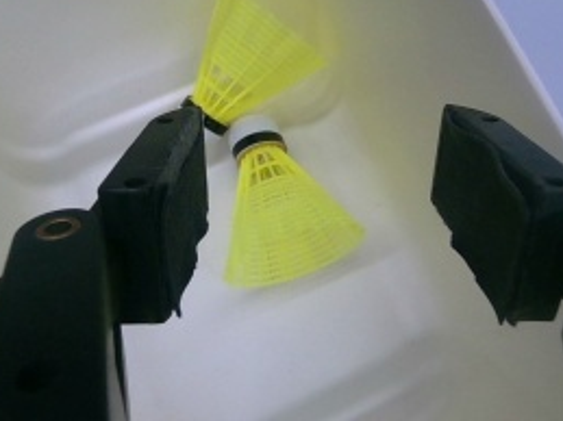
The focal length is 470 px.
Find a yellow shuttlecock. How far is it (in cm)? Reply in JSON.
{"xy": [259, 57], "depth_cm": 21.1}
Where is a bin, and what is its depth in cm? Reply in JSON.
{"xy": [3, 81], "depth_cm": 21.4}
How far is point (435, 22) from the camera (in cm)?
14.2
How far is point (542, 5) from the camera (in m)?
0.28
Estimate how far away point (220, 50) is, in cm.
21.6
